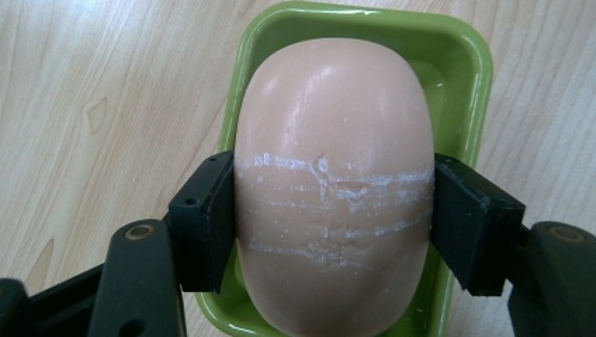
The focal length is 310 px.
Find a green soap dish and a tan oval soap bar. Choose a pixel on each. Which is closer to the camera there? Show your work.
Green soap dish: at (442, 45), depth ≈ 11.1 cm
Tan oval soap bar: at (333, 166), depth ≈ 6.7 cm
Depths: 6.7 < 11.1
Closer: tan oval soap bar
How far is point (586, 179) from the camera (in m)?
0.127
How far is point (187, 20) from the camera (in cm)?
16.2
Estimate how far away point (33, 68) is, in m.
0.179
